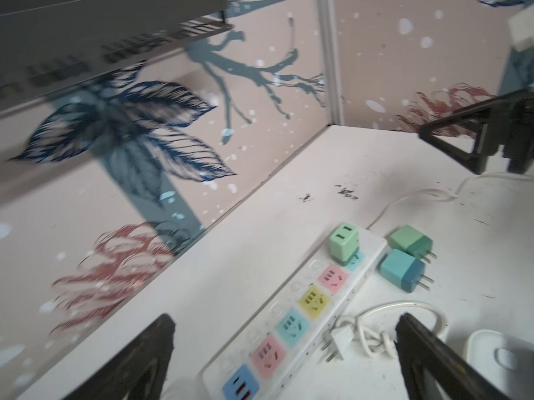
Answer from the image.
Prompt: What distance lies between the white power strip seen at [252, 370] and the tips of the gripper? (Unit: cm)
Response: About 22.6 cm from the white power strip.

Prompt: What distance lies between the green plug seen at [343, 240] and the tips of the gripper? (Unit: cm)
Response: About 23.5 cm from the green plug seen at [343, 240].

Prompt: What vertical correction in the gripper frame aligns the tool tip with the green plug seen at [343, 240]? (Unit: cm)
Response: For the arm to point straight at the green plug seen at [343, 240], its up/down shift in the gripper frame is 10.6 cm down.

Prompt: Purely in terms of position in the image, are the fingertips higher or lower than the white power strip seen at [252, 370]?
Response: The fingertips are higher in the image.

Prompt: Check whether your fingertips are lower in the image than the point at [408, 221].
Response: Yes.

